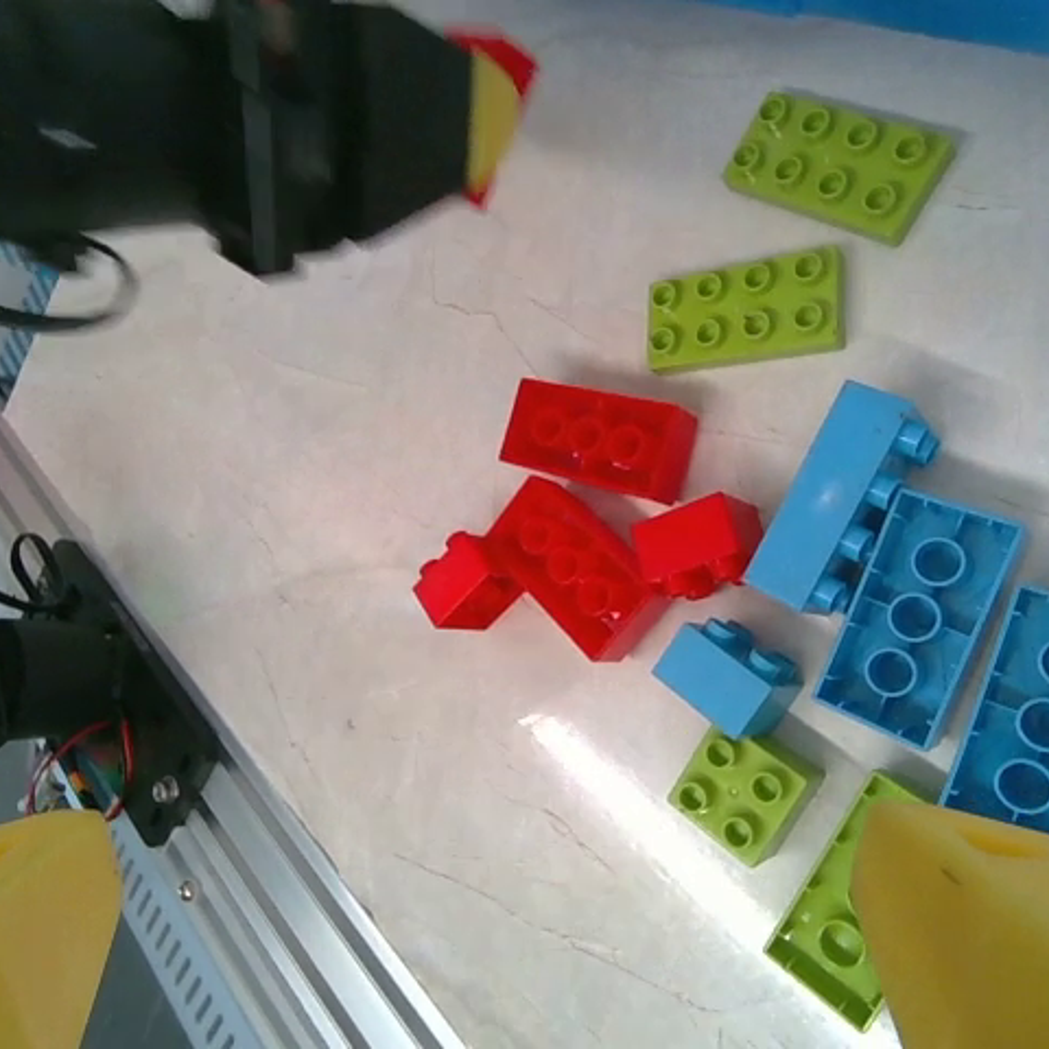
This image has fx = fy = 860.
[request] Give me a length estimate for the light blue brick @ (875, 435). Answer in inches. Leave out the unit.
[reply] 2.5
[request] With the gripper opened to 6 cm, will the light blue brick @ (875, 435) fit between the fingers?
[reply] Yes
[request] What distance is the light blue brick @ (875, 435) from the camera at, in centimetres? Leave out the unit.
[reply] 23.1
